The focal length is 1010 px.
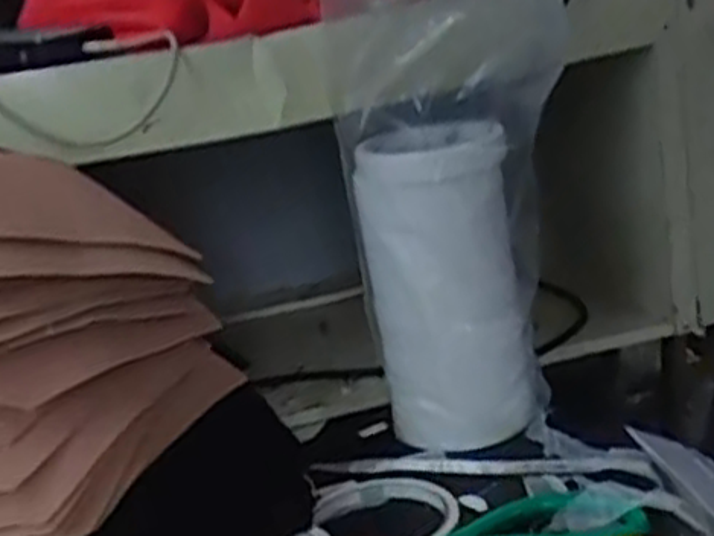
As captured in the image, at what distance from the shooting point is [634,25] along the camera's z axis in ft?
2.182

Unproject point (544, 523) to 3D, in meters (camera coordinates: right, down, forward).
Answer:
(0.097, 0.132, 0.525)

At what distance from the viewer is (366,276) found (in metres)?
0.635

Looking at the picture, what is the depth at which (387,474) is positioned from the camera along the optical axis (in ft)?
1.966

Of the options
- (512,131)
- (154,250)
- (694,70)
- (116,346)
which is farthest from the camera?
(694,70)

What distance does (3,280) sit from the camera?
0.440 meters

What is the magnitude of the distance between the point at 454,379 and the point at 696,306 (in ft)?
0.789

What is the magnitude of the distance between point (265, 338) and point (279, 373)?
0.258ft

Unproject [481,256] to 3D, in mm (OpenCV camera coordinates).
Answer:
(73, -7, 594)

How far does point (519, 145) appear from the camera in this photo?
0.609m

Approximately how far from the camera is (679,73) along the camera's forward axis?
2.302 feet

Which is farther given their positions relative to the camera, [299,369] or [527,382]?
[299,369]

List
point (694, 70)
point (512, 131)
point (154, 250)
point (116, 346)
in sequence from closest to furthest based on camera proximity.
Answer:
1. point (116, 346)
2. point (154, 250)
3. point (512, 131)
4. point (694, 70)

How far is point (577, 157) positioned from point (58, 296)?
385 millimetres

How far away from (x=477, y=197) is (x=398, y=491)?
0.177m

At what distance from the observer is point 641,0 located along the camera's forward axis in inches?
26.21

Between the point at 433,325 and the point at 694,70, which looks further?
the point at 694,70

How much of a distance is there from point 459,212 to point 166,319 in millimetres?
176

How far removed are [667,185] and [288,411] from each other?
31.5 cm

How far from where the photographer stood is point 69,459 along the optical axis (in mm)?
447

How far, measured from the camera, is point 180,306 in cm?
52.0

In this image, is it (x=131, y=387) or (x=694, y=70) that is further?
(x=694, y=70)

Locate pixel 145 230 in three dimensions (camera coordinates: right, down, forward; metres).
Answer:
(-0.112, -0.020, 0.534)
